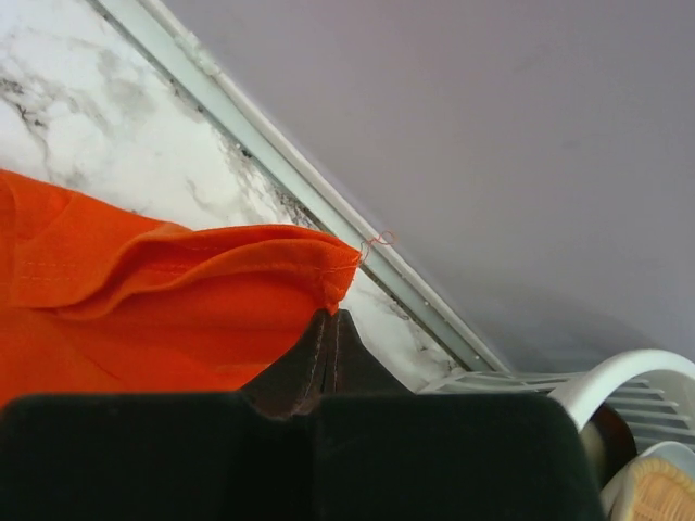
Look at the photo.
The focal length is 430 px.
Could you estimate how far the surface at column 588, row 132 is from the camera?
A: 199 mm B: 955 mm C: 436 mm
A
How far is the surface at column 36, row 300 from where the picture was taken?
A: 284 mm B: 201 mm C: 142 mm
B
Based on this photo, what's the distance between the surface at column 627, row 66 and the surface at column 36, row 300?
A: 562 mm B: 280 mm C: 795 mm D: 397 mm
B
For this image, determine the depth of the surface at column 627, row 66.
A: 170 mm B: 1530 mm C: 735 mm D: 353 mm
A
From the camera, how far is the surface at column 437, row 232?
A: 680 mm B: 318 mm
B
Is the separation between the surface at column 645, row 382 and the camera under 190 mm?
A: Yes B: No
B
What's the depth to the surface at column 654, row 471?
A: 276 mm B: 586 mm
A
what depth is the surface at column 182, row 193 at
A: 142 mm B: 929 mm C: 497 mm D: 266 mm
D
